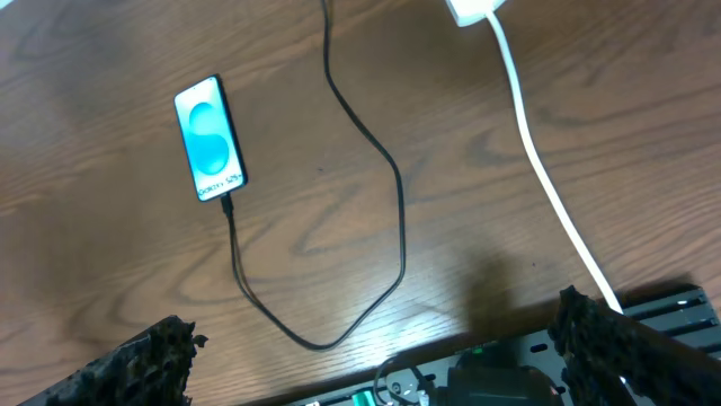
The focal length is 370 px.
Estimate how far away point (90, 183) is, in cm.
54.3
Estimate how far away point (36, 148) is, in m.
0.578
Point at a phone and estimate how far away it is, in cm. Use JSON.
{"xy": [201, 105], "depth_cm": 48.5}
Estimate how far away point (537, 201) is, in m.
0.376
